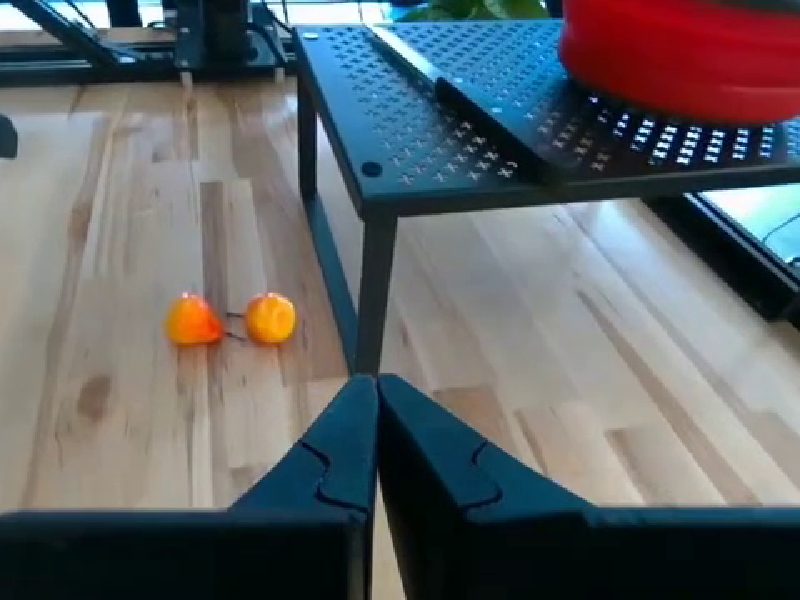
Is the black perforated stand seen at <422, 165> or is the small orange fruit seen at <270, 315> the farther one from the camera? small orange fruit
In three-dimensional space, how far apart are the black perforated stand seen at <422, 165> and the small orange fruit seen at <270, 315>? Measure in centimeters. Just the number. 13.5
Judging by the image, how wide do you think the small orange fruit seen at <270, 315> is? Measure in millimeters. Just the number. 31
